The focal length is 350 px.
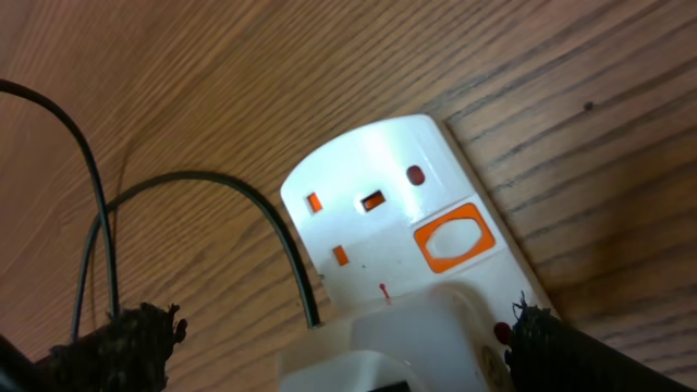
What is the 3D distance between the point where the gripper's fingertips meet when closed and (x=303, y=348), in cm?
2.0

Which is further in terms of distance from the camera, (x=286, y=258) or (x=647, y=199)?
(x=286, y=258)

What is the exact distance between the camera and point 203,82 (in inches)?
7.74

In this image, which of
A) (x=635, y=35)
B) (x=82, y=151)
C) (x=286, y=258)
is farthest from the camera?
(x=82, y=151)

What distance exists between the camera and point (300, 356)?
0.342ft

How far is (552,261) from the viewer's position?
119 millimetres

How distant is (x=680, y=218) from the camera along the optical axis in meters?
0.10

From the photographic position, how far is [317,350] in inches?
3.96

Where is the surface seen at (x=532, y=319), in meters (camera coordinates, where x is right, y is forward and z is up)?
(0.047, 0.087, -0.031)

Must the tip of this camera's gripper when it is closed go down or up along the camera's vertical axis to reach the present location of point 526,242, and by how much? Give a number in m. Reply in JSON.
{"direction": "up", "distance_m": 0.018}

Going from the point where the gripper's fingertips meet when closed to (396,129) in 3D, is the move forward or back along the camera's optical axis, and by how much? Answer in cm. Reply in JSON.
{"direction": "forward", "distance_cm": 2.4}

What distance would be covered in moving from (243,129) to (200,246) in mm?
75

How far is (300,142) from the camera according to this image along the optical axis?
167mm

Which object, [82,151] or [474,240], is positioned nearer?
[474,240]

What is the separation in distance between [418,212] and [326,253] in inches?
1.55

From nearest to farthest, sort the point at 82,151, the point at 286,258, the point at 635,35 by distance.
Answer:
the point at 635,35, the point at 286,258, the point at 82,151

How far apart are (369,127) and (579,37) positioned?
0.238ft

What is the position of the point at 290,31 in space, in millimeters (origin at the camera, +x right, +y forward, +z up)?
(-26, 166, 77)

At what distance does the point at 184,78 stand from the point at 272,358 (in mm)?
164

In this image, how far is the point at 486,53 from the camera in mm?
125

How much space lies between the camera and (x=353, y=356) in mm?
91

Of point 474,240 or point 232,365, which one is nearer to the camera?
point 474,240

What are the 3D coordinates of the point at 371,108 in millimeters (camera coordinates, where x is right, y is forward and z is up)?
(11, 148, 36)

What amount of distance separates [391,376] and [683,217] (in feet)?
0.32

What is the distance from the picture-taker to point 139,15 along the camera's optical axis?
8.68 inches

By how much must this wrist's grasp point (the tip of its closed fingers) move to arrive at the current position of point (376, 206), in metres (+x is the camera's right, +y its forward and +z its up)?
(0.011, 0.027, 0.031)

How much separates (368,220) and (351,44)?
3.09 inches
